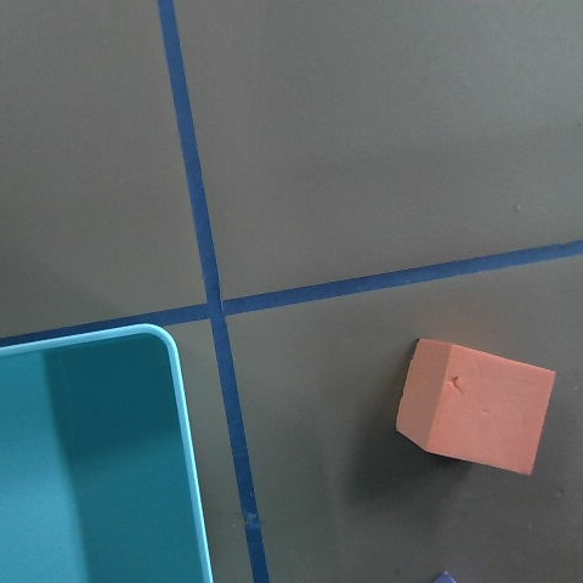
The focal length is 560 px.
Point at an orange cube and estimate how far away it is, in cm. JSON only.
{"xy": [477, 403], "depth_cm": 31.2}
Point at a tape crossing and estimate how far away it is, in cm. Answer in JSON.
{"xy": [216, 306], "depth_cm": 35.8}
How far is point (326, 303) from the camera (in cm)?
36.4
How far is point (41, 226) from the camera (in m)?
0.348
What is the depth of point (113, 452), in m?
0.350
